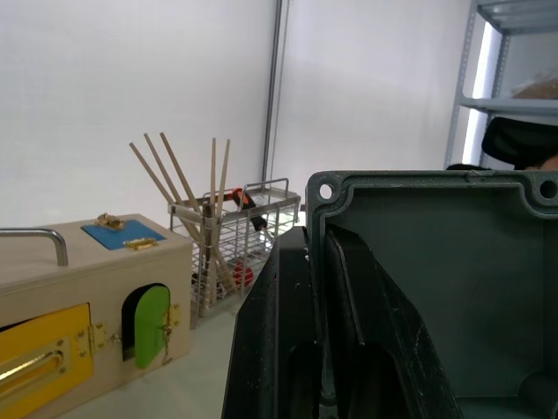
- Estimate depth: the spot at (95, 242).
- 0.319m
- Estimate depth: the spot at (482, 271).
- 0.103m
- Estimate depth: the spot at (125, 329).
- 0.304m
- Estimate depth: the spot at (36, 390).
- 0.253m
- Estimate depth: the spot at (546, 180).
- 0.093m
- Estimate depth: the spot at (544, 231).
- 0.102m
